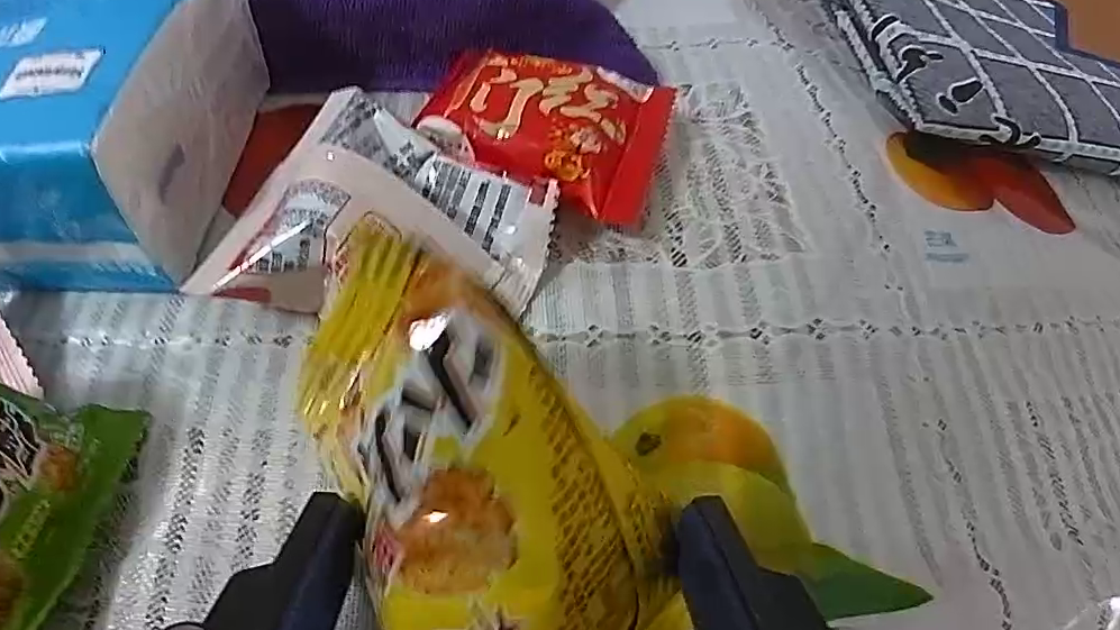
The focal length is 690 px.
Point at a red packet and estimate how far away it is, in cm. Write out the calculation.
Pixel: (530, 119)
Opposite edges: (436, 93), (656, 161)
Size in the image = √((656 − 436)² + (161 − 93)²) = 230 px
Real size ≈ 5.9 cm
Depth = focal length × real size ÷ size in the image = 690 × 5.9 ÷ 230 = 17.7 cm
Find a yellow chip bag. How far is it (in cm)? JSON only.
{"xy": [524, 591], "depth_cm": 8.9}
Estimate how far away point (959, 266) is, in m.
0.168
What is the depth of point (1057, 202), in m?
0.188
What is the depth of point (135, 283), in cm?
15.3
